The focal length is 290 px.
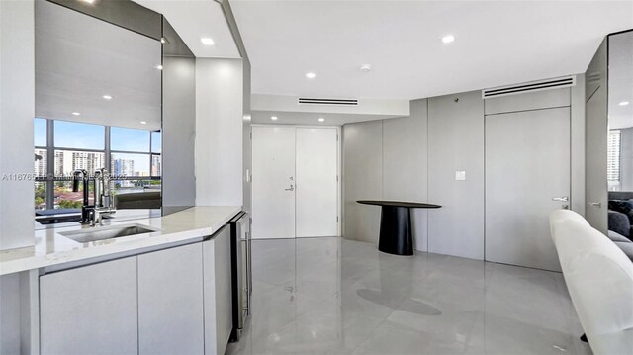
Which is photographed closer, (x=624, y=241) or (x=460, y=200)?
(x=624, y=241)

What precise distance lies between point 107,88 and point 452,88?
3996mm

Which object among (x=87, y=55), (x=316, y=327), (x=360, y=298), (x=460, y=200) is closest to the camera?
(x=87, y=55)

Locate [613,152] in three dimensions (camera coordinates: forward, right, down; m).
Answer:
(2.60, 2.69, -0.22)

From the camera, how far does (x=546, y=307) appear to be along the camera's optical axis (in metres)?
2.67

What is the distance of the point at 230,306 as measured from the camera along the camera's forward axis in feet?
6.64

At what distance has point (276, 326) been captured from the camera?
2299 millimetres

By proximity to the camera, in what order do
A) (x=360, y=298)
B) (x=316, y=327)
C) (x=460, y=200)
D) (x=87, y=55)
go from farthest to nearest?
(x=460, y=200)
(x=360, y=298)
(x=316, y=327)
(x=87, y=55)

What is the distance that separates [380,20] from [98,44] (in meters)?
2.01

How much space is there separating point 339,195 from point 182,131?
12.3ft

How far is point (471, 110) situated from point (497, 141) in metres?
0.59

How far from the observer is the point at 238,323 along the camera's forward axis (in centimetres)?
208

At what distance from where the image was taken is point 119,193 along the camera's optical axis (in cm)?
201

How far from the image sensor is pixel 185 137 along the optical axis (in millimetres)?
2486

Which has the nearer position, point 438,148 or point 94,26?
point 94,26

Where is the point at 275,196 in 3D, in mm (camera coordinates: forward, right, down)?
(5488, -784, 359)

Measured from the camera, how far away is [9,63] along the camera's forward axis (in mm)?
1173

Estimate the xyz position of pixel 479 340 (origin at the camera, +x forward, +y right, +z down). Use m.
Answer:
(2.12, 1.20, 1.20)

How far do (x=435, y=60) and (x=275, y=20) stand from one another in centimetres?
180

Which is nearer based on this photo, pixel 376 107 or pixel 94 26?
pixel 94 26

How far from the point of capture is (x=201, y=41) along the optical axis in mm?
2299

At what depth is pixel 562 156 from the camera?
11.8 ft

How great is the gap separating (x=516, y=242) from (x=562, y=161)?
1176mm
